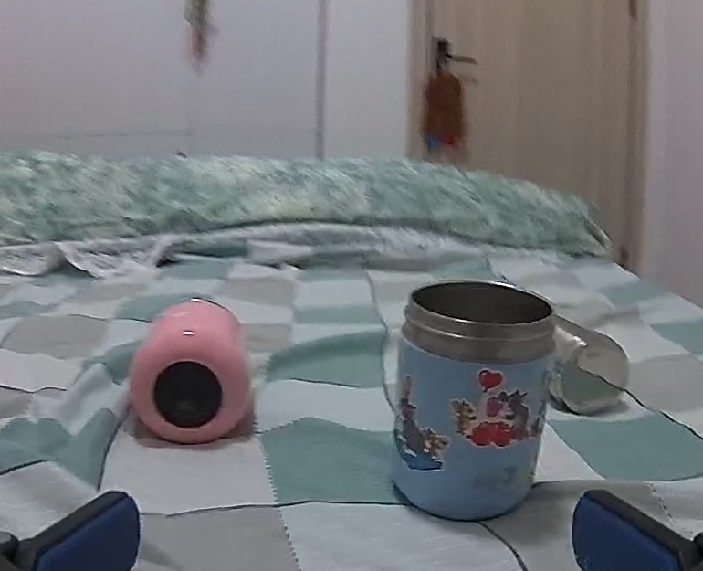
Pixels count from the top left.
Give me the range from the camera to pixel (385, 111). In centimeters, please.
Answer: 229.9
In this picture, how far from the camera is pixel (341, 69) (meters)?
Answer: 2.254
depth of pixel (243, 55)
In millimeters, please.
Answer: 2202
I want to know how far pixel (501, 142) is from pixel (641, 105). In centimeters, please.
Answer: 60.6
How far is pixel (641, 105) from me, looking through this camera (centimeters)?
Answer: 240.4
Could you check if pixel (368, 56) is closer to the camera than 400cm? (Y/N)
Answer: Y.
